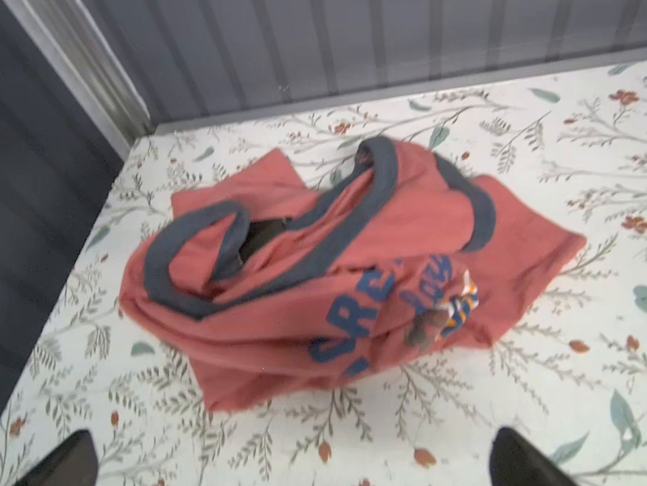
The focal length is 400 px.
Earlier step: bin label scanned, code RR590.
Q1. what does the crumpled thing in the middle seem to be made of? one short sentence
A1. It looks like soft fabric.

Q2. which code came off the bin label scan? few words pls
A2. Code RR590

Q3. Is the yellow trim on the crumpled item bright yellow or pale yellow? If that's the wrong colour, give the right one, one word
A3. Grey

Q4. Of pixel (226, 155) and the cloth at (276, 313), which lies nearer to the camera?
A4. The cloth at (276, 313)

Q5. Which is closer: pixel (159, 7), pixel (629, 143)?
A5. Pixel (629, 143)

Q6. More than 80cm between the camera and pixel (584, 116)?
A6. No

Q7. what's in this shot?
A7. A crumpled red garment with blue-grey trim and blue lettering lies on a white floral-print surface with grey panels behind it.

